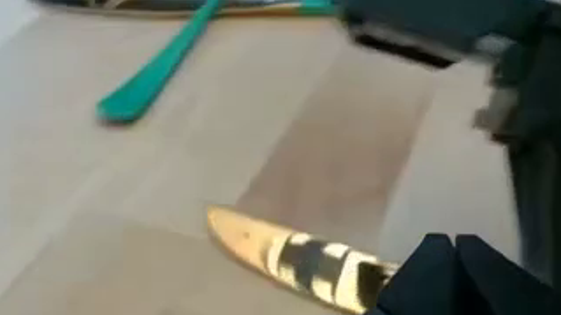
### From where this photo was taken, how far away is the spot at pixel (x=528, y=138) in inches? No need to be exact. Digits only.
4

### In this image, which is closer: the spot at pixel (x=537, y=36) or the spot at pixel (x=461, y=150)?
spot at pixel (x=537, y=36)

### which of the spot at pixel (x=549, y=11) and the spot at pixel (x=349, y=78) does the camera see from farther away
spot at pixel (x=349, y=78)

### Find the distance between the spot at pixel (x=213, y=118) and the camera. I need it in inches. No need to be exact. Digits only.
9

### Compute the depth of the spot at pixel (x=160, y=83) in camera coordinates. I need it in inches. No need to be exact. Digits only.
10

